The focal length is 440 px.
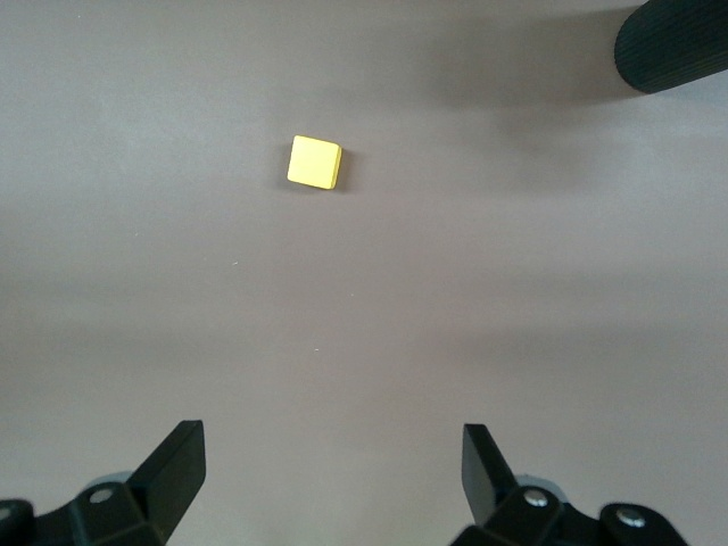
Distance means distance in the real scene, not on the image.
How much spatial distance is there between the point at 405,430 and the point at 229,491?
27.4 cm

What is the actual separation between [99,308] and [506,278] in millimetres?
533

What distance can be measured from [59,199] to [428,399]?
0.541m

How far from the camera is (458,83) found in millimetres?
510

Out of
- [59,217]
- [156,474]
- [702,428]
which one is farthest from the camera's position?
[702,428]

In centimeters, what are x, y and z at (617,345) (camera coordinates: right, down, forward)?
(32.7, 9.2, 57.2)

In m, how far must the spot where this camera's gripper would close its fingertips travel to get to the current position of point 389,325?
0.412

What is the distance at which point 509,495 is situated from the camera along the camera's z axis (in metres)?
0.109

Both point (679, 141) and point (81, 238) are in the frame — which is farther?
point (81, 238)

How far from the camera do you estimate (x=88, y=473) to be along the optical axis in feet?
2.080

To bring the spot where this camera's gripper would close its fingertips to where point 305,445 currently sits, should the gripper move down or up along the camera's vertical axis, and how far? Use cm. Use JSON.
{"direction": "down", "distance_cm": 17.9}

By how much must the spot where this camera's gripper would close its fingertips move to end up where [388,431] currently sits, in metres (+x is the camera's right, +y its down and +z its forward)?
(0.041, 0.157, 0.443)

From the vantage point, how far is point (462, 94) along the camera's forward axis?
0.512m

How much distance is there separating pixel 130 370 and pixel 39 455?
0.201 metres

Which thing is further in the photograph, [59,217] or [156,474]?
[59,217]

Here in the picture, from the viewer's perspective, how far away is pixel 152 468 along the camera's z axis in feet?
0.389

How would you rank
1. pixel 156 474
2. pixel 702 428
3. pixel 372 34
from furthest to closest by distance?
pixel 702 428, pixel 372 34, pixel 156 474

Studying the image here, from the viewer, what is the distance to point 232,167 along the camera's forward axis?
1.758 feet

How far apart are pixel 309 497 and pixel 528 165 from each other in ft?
1.776

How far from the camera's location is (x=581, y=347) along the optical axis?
0.574m

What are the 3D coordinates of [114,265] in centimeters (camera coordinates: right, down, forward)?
(-32.7, -1.2, 56.6)

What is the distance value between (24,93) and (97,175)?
122mm

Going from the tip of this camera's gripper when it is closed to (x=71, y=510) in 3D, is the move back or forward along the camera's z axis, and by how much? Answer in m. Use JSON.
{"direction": "back", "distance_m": 0.063}

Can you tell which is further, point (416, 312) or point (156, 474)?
point (416, 312)

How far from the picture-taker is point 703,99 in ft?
1.665

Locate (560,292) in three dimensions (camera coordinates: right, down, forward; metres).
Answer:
(0.246, 0.023, 0.559)

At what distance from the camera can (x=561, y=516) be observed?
0.326 feet
